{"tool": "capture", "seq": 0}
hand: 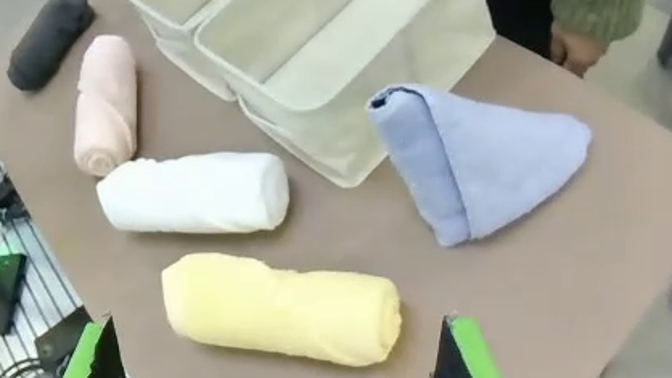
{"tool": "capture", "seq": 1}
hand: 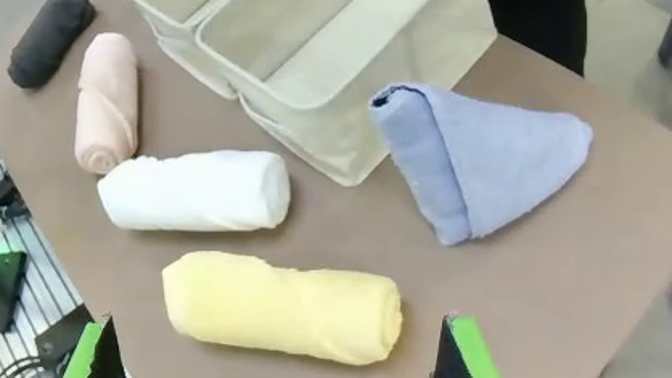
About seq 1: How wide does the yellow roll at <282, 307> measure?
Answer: 3.1 inches
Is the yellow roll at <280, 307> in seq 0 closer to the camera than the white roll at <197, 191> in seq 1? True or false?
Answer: True
